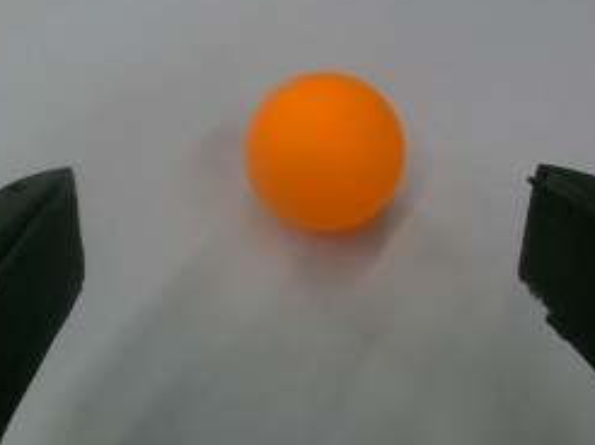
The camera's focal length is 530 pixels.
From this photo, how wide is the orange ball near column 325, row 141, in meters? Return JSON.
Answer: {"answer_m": 0.04}
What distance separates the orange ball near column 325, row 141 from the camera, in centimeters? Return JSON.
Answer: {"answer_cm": 12}
